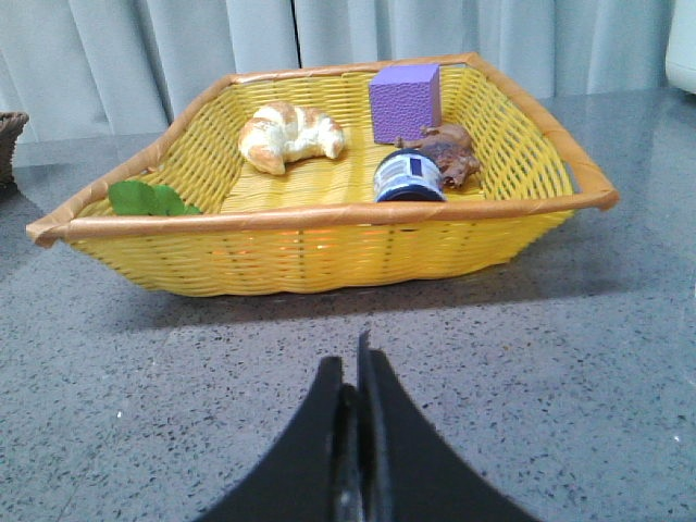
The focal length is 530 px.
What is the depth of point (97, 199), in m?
0.322
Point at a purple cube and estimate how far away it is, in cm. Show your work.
Position in the image: (405, 91)
Opposite edges: (371, 105), (439, 102)
Span in pixels = √((439 − 371)² + (105 − 102)²) = 68 px
Real span ≈ 6.6 cm
Distance = focal length × real span / span in pixels = 530 × 6.6 / 68 = 51.4 cm
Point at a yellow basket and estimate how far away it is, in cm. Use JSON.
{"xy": [306, 231], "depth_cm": 26.0}
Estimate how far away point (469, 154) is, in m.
0.416
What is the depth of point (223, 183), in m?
0.472
